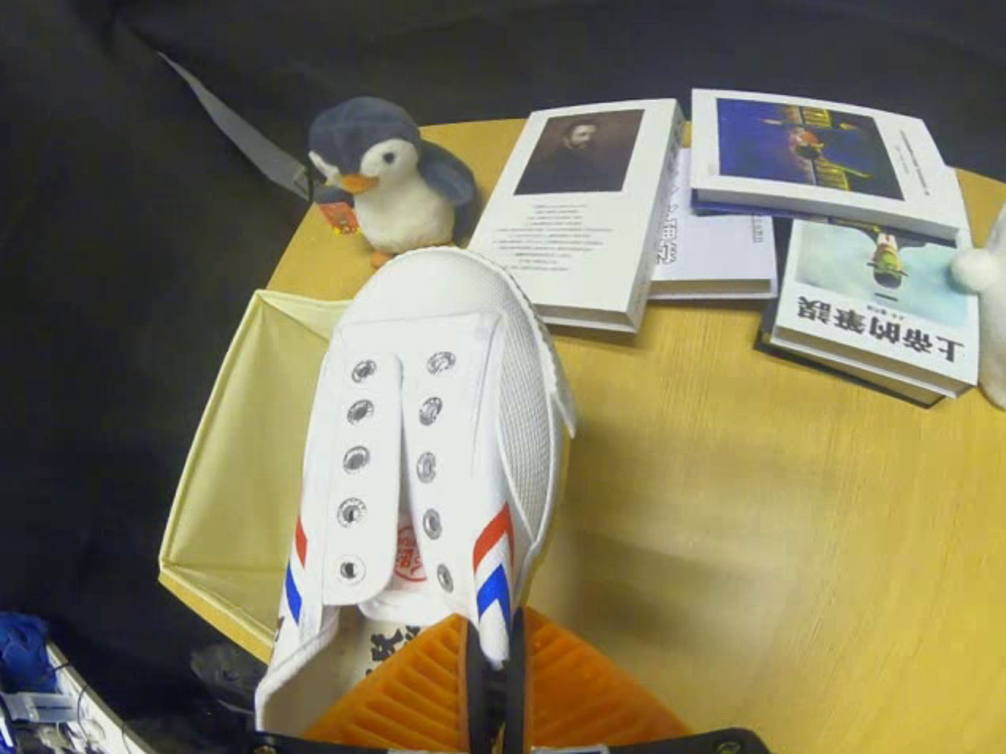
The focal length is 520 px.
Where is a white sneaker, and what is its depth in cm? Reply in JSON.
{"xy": [442, 399], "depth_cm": 14.0}
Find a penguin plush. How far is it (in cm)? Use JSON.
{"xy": [400, 181], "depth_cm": 43.1}
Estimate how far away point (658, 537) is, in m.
0.389
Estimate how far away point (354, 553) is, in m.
0.131
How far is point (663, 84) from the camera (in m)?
0.497
